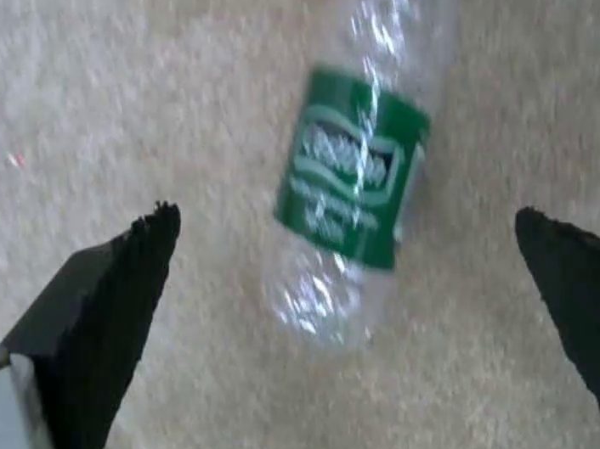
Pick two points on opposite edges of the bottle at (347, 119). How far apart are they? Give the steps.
Actual size ≈ 5.5 cm
Edges: (302, 107), (426, 140)
Apparent size = sqrt((426 - 302)^2 + (140 - 107)^2) = 128 px
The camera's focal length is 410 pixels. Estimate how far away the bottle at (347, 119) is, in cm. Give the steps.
Distance = focal length * actual size / apparent size = 410 * 5.5 / 128 = 17.6 cm
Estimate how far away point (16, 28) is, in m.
0.328
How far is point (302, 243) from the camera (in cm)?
17.7
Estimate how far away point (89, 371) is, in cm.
7.9
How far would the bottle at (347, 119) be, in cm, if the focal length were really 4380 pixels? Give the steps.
Distance = focal length * actual size / apparent size = 4380 * 5.5 / 128 = 188.2 cm
